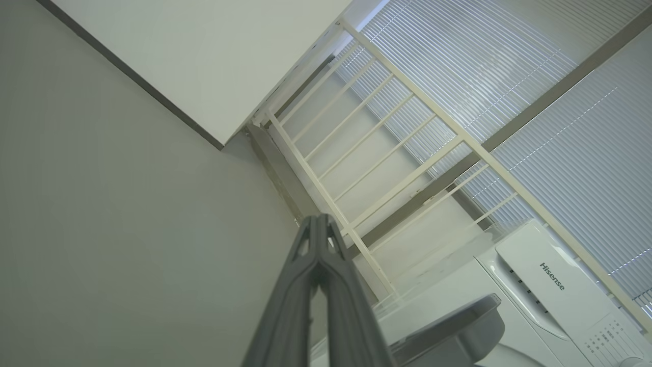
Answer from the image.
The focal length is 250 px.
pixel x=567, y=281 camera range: 39.5 cm.
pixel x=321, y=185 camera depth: 136.8 cm.
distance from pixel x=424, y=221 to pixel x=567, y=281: 83.6 cm.
